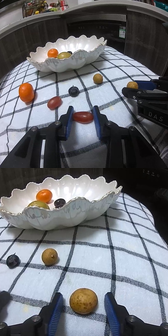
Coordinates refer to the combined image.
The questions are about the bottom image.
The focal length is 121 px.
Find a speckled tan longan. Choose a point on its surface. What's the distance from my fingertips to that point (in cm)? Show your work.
Where the fingertips would meet: pixel (84, 296), depth ~ 12.9 cm
Speckled tan longan: pixel (83, 300), depth ~ 10.5 cm
Forward = object depth - fingertip depth = 10.5 - 12.9 = -2.4 cm
Right of the fingertips ~ -0.1 cm
Down from the fingertips ~ -0.3 cm
Total distance = sqrt(forward**2 + right**2 + down**2) = sqrt((-2.4)**2 + (-0.1)**2 + (-0.3)**2) = 2.4 cm
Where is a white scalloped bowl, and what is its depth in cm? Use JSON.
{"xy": [61, 219], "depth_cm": 17.1}
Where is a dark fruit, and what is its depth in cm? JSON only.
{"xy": [59, 202], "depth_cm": 25.5}
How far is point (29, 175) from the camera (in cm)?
54.1
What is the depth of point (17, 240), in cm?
20.5
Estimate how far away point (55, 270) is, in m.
0.155
